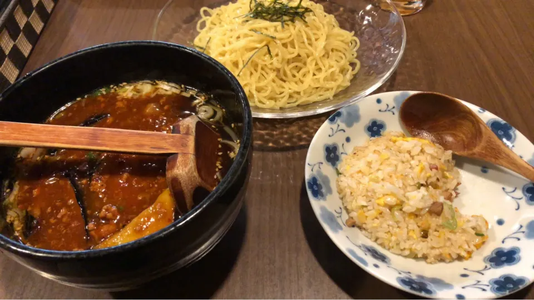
What's the 3D distance the ground meat in sauce at <98, 173> to the surface at <291, 155> in m?
0.18
How far apart, point to point, are the surface at <451, 148> and the surface at <7, 165> in m?
0.37
Pick the farther one: the ground meat in sauce at <98, 173> or the surface at <291, 155>.
surface at <291, 155>
How far away does the surface at <148, 138> sit from the point where this was shot in m?
0.30
Can you tell how far the surface at <451, 148> is from the camera in m?
0.42
the depth at the surface at <7, 165> in m?
0.33
